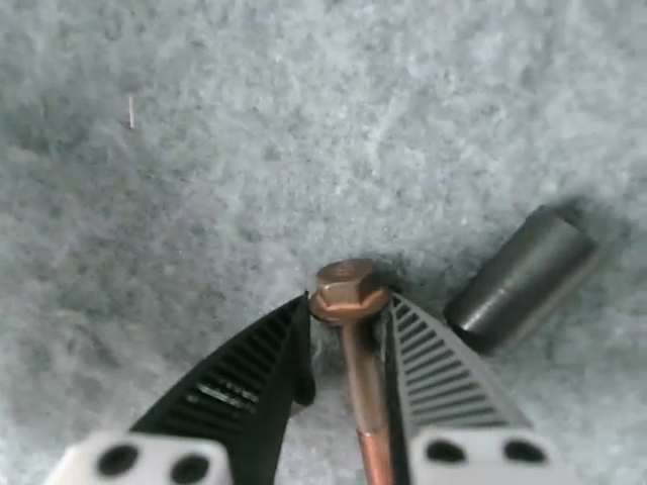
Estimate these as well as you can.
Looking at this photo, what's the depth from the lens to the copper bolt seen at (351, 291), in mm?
around 108 mm
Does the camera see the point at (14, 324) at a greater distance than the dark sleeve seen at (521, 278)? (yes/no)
yes
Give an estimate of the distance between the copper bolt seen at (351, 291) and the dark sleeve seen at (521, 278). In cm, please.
around 3.7 cm
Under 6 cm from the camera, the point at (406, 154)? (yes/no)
no
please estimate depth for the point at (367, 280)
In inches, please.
around 4.2 in
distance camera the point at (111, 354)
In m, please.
around 0.131 m
